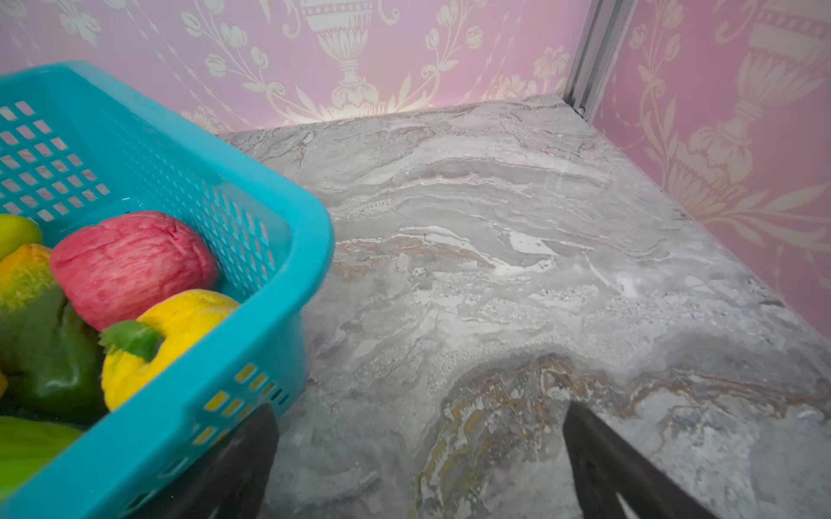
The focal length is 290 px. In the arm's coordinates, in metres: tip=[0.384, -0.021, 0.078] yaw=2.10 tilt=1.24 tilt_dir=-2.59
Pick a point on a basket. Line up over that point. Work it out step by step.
Basket: at (99, 155)
Going straight down, the gripper lands at: (423, 464)
Offset right in the picture ≈ -0.285 m
Offset up in the picture ≈ 0.214 m
Picture right, in the arm's axes = (cos(yaw), sin(yaw)) = (cos(2.10), sin(2.10)) = (-0.505, 0.863)
Picture up, in the arm's axes = (-sin(yaw), cos(yaw)) = (-0.863, -0.505)
Move = offset right × picture right + offset up × picture up = -0.285 × (-0.505, 0.863) + 0.214 × (-0.863, -0.505) = (-0.041, -0.354) m
Goal = tip + move = (0.384, -0.021) + (-0.041, -0.354) = (0.343, -0.375) m
Distance to move = √((-0.041)² + (-0.354)²) = 0.356 m
Lined up before moving (within 0.02 m)? 0.356 ≥ 0.02, so no
